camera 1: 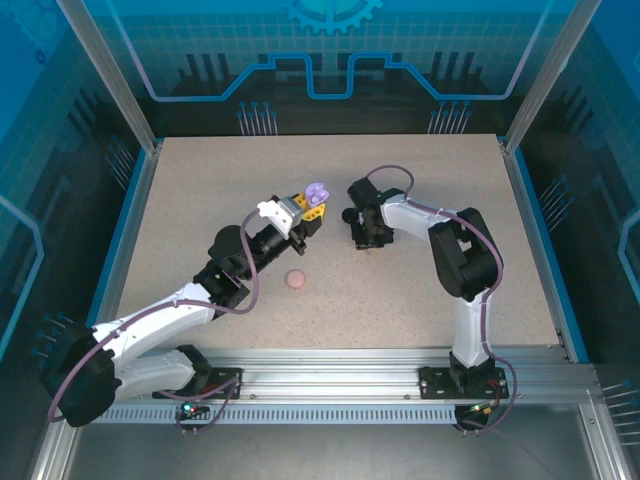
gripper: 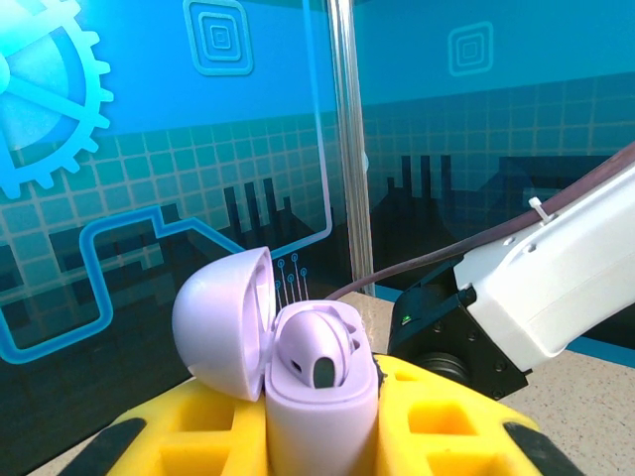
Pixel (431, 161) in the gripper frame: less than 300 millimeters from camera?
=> Nope
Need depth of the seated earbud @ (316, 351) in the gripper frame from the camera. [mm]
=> 64
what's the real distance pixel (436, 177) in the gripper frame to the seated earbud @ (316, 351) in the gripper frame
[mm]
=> 737
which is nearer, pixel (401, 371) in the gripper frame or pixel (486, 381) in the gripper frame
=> pixel (401, 371) in the gripper frame
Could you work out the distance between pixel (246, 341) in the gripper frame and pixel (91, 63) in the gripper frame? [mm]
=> 570
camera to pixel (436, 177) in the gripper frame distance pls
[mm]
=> 750
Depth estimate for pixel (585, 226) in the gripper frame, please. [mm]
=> 178
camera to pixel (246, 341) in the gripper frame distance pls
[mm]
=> 66
